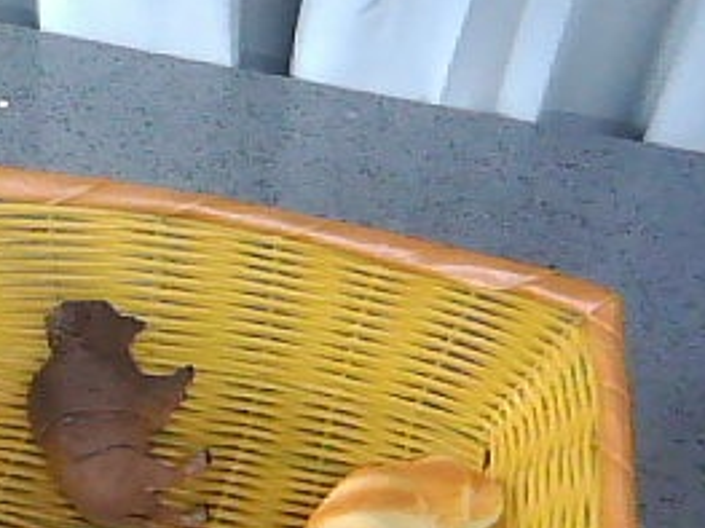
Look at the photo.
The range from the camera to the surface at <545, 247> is 622 mm.
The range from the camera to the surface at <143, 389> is 476 mm.
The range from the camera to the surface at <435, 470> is 475 mm.
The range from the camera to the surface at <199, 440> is 498 mm.
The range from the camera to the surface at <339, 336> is 518 mm.
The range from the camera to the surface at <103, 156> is 612 mm.
